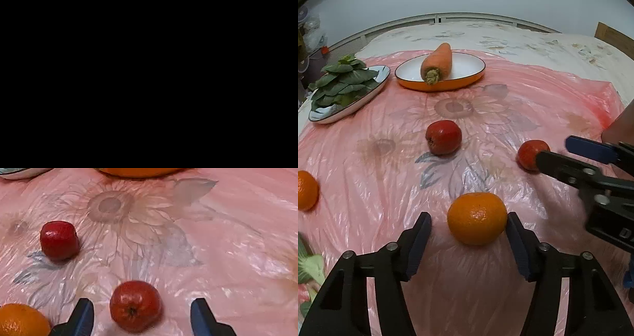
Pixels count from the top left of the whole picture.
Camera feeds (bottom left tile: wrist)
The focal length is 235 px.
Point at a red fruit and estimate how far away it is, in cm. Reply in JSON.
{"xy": [135, 306], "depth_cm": 13.4}
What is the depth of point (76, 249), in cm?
19.4
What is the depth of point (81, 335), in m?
0.092
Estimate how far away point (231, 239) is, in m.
0.180
